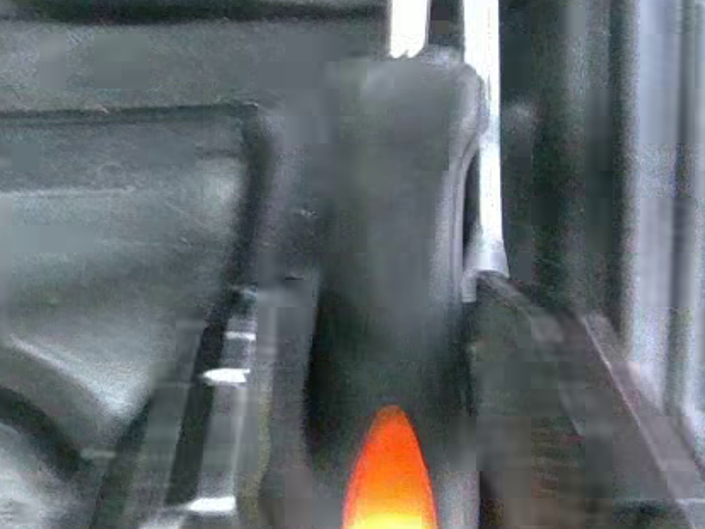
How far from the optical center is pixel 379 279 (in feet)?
0.283

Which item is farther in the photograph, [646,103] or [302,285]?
[646,103]

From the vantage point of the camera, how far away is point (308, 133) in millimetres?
87

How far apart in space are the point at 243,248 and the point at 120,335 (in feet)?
0.068

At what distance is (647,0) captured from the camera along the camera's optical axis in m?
0.104

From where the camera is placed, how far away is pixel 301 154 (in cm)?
8.6

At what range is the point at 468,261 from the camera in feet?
0.293

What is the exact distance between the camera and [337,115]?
0.084 metres

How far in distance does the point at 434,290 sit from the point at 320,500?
0.029 meters

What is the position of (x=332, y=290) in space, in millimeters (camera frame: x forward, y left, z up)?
(86, 3, -3)

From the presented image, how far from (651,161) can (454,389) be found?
0.053m

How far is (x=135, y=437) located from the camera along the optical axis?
0.059m

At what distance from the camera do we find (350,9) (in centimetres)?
9.3

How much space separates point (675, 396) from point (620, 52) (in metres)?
0.060

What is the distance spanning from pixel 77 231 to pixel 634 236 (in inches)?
3.37

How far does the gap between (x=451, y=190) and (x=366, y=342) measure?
0.022m

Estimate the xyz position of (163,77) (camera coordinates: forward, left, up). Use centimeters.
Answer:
(9.0, 2.6, 2.6)

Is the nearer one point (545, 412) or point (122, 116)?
point (545, 412)

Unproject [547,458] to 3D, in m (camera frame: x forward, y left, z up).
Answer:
(0.068, -0.019, -0.019)

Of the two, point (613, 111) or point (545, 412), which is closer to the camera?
point (545, 412)

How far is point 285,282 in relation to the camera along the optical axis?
0.275ft
